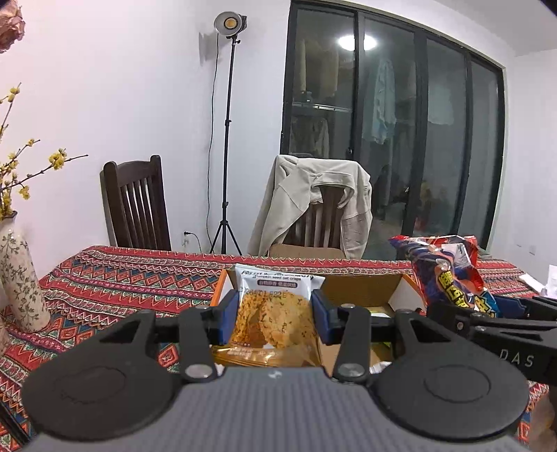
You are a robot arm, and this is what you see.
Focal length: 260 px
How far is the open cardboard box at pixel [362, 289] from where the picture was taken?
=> 0.44 m.
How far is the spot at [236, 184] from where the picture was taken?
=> 1.78 m.
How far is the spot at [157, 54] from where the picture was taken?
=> 0.85 m.
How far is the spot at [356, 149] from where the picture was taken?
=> 1.93 m.
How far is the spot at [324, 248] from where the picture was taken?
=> 1.34 m.
